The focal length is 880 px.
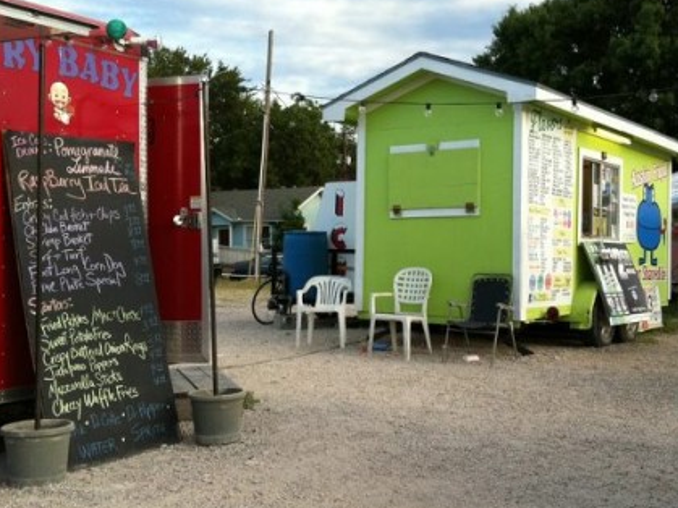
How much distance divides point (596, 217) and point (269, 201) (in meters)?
33.1

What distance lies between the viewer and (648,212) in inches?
505

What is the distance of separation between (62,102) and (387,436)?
3.01 meters

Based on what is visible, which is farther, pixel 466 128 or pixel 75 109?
pixel 466 128

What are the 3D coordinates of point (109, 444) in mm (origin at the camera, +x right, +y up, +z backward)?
(-1333, -1103, -5170)

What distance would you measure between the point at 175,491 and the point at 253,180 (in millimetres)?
47644

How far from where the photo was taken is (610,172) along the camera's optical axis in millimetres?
11825

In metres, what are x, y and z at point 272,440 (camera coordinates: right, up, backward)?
(-0.43, -1.22, -5.79)

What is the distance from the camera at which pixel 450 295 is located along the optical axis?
10.2m

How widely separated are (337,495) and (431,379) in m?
3.85

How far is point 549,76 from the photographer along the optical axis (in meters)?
25.2

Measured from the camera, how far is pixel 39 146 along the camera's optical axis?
4501 millimetres

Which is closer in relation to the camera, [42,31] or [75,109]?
[42,31]

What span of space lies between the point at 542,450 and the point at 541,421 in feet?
3.02

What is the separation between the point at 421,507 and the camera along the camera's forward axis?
4394 millimetres

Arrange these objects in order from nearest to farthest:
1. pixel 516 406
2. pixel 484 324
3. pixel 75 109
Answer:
1. pixel 75 109
2. pixel 516 406
3. pixel 484 324

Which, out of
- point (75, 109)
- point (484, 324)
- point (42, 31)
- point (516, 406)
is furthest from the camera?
point (484, 324)

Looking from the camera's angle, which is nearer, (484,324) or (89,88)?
(89,88)

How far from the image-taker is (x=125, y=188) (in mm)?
5664

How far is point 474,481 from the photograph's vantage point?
191 inches

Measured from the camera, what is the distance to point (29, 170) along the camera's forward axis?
5.18 meters

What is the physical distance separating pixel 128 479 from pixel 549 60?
74.9 feet

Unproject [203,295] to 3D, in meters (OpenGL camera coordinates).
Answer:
(-0.95, -0.29, -6.18)
